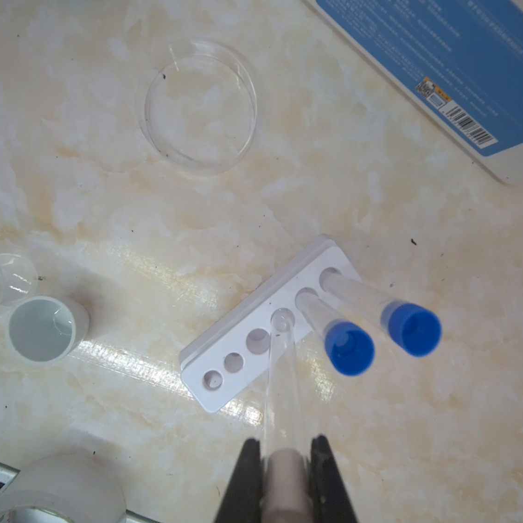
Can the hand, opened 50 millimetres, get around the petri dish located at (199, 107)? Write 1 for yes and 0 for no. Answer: 0
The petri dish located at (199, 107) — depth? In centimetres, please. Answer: 25.1 centimetres
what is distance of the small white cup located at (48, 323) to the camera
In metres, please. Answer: 0.227 metres
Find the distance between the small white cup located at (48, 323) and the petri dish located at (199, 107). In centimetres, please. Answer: 19.2 centimetres
